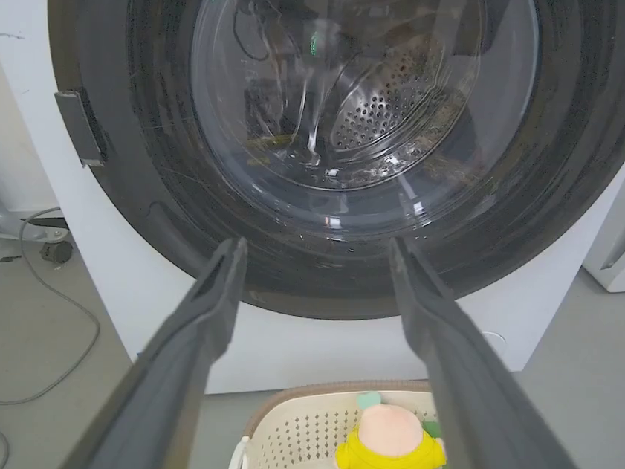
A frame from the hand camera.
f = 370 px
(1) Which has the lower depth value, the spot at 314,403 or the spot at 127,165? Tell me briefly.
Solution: Pretty sure it's the spot at 127,165.
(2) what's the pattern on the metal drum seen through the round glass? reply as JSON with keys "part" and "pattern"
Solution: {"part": "metal drum", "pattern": "small round holes"}
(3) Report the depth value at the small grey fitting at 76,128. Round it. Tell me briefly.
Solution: Approximately 29 cm.
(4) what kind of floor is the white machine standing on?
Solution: It's standing on a plain grey floor.
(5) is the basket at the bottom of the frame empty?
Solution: No, there are things in it, including something yellow and pink.
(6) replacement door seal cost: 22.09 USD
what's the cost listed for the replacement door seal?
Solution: 22.09 USD
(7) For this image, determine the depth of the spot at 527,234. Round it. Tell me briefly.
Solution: Estimated at 36 cm.
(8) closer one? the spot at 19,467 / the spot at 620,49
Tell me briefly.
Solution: The spot at 620,49 is nearer the lens.
